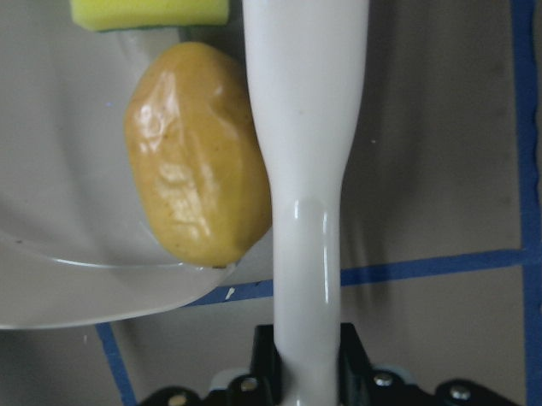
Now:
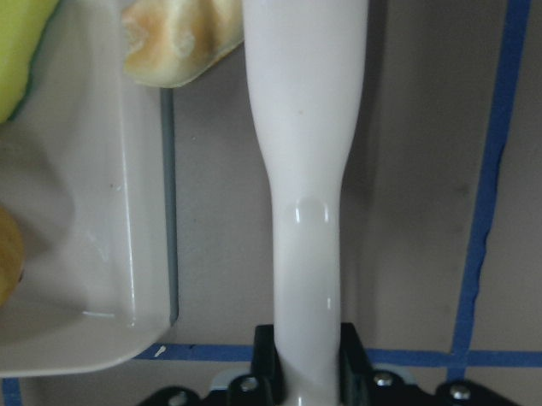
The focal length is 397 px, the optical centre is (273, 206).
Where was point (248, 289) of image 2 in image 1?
hidden
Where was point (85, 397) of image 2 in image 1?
[174, 347]
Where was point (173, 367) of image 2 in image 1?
[245, 306]
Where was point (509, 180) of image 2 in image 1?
out of view
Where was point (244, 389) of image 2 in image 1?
on the gripper
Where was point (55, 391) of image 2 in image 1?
[148, 345]
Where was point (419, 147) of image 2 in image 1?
[439, 35]
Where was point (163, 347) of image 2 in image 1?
[232, 289]
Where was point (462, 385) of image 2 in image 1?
on the gripper
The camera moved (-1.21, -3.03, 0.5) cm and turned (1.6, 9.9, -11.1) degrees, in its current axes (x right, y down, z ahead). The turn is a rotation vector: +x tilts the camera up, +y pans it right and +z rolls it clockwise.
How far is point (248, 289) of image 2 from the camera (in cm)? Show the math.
Match in image 1: hidden, so can't triangulate
Depth by eye ≈ 19.8 cm
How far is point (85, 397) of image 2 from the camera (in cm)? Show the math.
Match in image 1: (174, 347)
Lens distortion: small
Without the rotation = (174, 347) rotated by (-1.6, -9.9, 11.1) degrees = (67, 339)
Parallax in y = 339 − 397 = -58 px
Pixels from centre = 339 − 206 = 133 px
Depth = (focal length × move down − pixels from centre × move ahead) / parallax = (397 × (-3.03) − 133 × 0.5) / (-58) = (-1202.91 − 66.5) / (-58) = -1269.41 / (-58) = 21.9 cm
